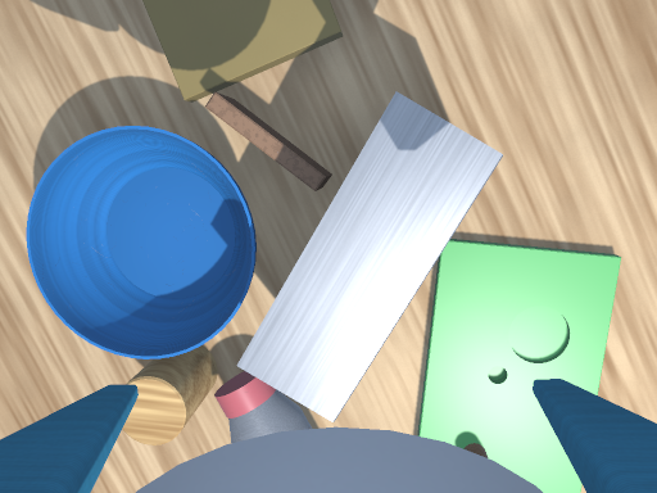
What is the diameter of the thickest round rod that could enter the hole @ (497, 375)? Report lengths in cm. around 1.0 cm
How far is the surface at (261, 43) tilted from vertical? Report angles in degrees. around 90 degrees
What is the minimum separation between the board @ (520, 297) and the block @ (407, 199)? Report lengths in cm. around 1.2 cm
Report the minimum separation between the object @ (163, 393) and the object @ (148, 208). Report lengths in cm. around 0.6 cm
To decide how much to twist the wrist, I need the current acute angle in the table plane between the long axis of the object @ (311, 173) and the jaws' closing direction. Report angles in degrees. around 38 degrees
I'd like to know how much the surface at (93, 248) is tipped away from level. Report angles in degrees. around 56 degrees
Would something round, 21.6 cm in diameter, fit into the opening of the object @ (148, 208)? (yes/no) no
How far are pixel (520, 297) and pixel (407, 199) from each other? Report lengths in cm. around 12.0 cm
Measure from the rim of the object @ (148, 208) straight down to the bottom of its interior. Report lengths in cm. around 4.1 cm
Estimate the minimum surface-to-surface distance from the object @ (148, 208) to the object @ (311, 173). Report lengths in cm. around 1.6 cm
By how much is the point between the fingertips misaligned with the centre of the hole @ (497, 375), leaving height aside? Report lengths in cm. around 9.7 cm
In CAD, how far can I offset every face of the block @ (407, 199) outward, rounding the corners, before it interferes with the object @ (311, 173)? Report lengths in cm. around 1.0 cm
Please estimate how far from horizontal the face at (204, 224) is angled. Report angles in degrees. around 0 degrees
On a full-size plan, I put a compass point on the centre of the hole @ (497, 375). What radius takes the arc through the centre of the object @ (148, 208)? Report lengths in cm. around 19.0 cm
